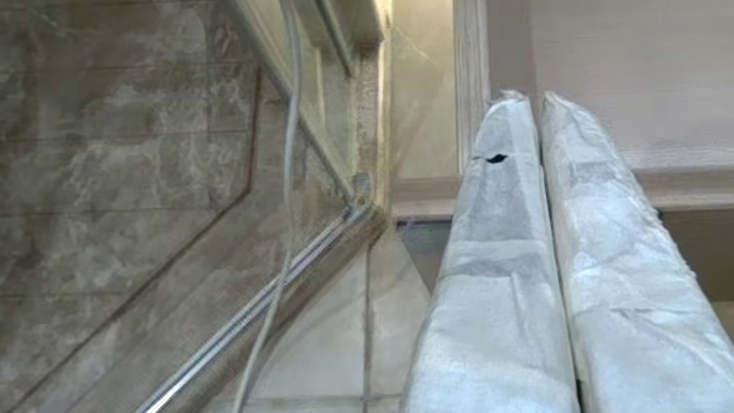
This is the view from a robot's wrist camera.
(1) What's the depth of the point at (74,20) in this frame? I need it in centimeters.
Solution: 83 cm
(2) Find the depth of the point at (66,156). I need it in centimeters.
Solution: 77 cm
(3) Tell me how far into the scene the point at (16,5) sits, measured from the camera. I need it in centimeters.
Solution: 85 cm
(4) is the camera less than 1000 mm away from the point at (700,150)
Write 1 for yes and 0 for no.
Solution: 1
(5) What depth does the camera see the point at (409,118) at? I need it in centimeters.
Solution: 78 cm
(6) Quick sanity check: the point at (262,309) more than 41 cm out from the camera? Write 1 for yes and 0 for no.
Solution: 1
